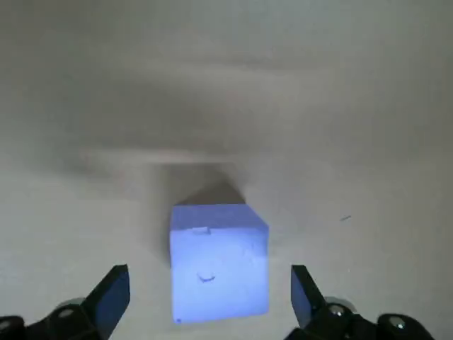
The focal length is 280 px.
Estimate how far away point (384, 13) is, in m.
0.222
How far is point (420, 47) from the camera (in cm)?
23.0
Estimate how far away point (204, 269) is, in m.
0.159
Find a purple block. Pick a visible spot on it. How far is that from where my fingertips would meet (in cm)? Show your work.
Where the fingertips would meet: pixel (212, 267), depth ≈ 15.6 cm
Purple block: pixel (217, 262), depth ≈ 16.0 cm
Forward = object depth − fingertip depth = 16.0 − 15.6 = 0.4 cm
Right of the fingertips ≈ 0.3 cm
Down from the fingertips ≈ -0.1 cm
Total distance = √(forward² + right² + down²) = √(0.4² + 0.3² + (-0.1)²) = 0.5 cm
